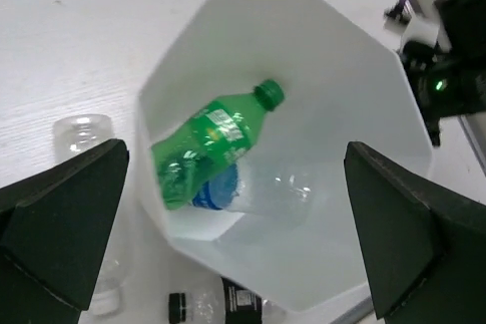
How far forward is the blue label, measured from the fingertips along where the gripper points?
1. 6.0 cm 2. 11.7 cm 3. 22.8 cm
2
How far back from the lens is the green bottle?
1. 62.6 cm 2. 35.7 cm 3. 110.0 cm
2
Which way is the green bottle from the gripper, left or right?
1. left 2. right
1
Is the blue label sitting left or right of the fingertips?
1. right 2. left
2
